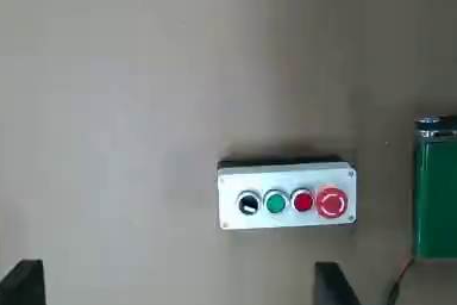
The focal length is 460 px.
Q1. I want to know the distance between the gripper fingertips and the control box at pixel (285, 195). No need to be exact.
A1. It's 42 centimetres.

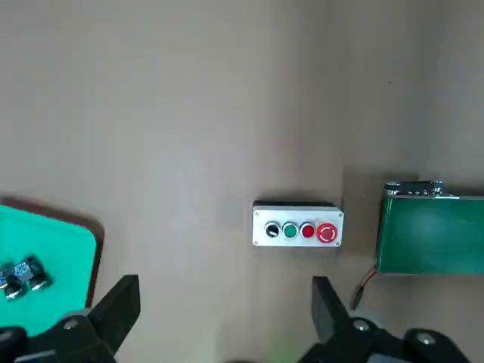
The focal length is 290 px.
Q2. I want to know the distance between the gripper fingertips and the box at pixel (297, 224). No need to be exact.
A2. It's 41 centimetres.

